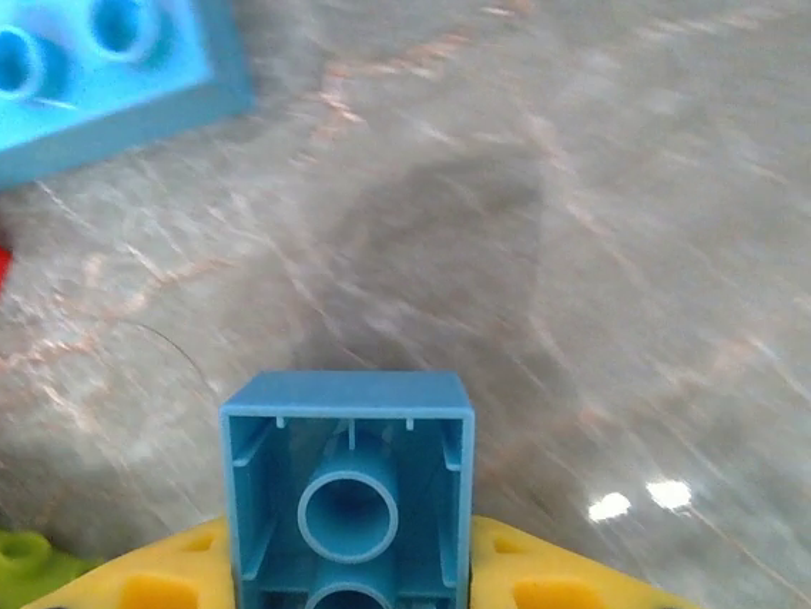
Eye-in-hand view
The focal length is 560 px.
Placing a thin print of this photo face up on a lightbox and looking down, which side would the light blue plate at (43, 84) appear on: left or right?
left

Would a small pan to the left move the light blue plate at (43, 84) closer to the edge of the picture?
no

